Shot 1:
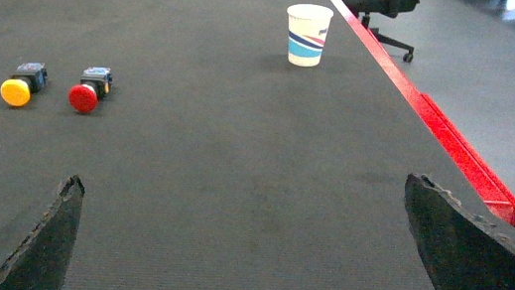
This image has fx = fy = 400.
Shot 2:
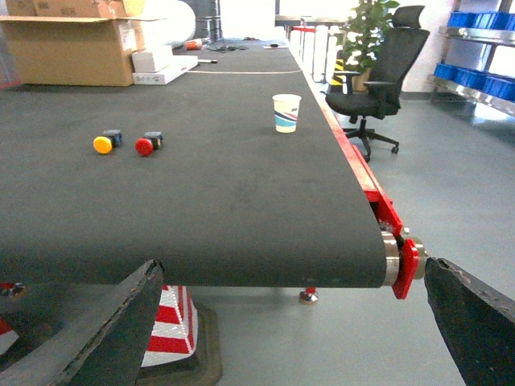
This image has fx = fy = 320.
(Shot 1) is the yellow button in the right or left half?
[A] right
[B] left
B
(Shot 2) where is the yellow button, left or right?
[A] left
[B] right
A
